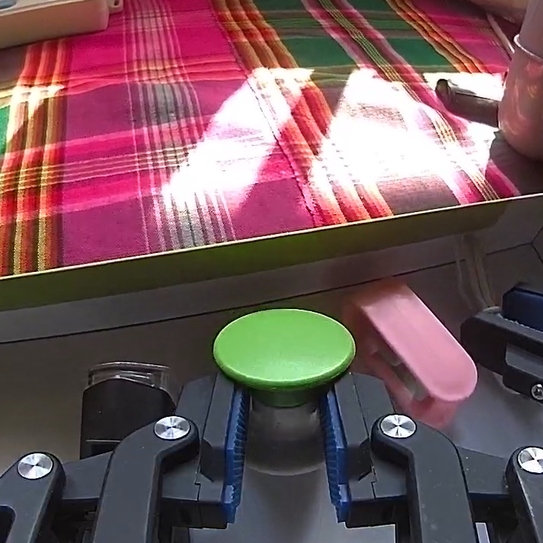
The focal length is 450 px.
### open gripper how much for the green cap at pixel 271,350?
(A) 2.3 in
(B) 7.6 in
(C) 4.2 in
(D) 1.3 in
(D)

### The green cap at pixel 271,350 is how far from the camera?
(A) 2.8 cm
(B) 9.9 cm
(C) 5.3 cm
(B)

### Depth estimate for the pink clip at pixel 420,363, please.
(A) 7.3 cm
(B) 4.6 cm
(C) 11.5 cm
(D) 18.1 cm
(C)

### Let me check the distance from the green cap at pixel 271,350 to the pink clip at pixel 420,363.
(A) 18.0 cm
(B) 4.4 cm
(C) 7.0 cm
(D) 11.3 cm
(B)

